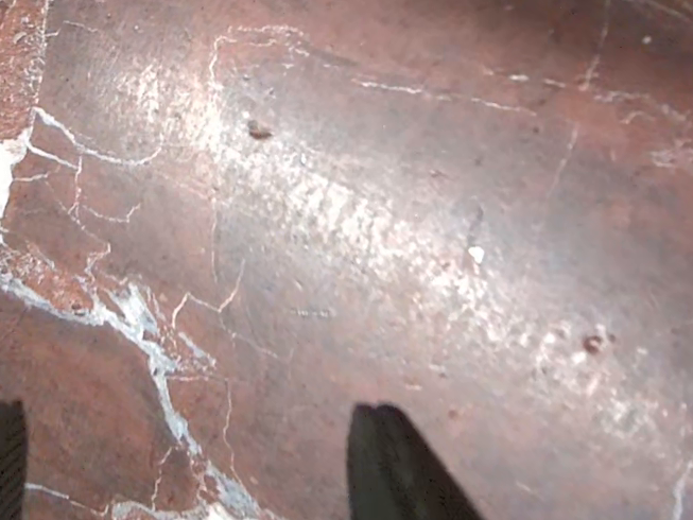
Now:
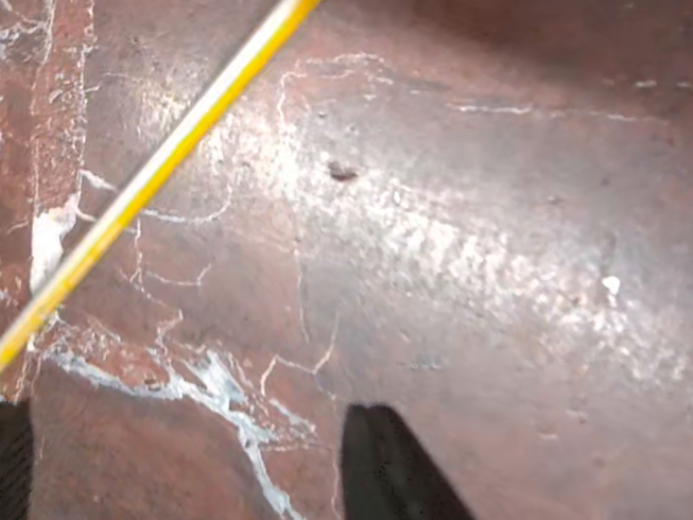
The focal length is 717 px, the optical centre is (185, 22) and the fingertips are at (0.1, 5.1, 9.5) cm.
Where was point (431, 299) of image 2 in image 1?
[324, 253]
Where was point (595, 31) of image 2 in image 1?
[481, 26]
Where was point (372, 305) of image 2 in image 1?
[274, 255]
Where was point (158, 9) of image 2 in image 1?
out of view
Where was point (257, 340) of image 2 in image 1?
[173, 277]
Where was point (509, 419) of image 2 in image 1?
[381, 368]
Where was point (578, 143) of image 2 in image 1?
[459, 125]
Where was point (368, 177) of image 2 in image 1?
[281, 138]
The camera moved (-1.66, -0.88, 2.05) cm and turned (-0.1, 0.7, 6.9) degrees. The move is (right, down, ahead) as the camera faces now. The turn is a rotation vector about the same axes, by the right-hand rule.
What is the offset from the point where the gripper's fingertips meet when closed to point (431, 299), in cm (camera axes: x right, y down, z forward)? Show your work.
Same point in image 1: (324, 253)
Lens distortion: small
Corrected for the turn = (324, 253) rotated by (0.1, -0.7, -6.9) degrees = (341, 233)
Parallax in x = 341 - 431 = -90 px
Pixels from centre = 341 - 185 = 156 px
Depth = (focal length × move right - pixels from centre × move ahead) / parallax = (717 × (-1.66) - 156 × 2.05) / (-90) = (-1190.22 - 319.8) / (-90) = -1510.02 / (-90) = 16.8 cm
Right of the camera ≈ 5.8 cm
Down from the camera ≈ 6.1 cm
Offset = (right, down, depth) - fingertips = (5.8, 6.1, 16.8) - (0.1, 5.1, 9.5) = (5.7, 1.0, 7.3) cm
Would closing now pinch that exact spot? no
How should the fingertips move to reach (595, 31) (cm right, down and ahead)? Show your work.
Same point in image 1: (481, 26)
Lens distortion: small
Corrected for the turn = (481, 26) rotated by (0.1, -0.7, -6.9) degrees = (469, -10)
Parallax in x = 469 - 595 = -126 px
Pixels from centre = 469 - 185 = 284 px
Depth = (focal length × move right - pixels from centre × move ahead) / parallax = (717 × (-1.66) - 284 × 2.05) / (-126) = (-1190.22 - 582.2) / (-126) = -1772.42 / (-126) = 14.1 cm
Right of the camera = (x - centre x) × depth / focal length = (595 - 185) × 14.1 / 717 = 8.1 cm
Down from the camera = (y - centre y) × depth / focal length = (31 - 22) × 14.1 / 717 = 0.2 cm
Offset = (right, down, depth) - fingertips = (8.1, 0.2, 14.1) - (0.1, 5.1, 9.5) = (8.0, -4.9, 4.6) cm
Would closing now pinch that exact spot? no
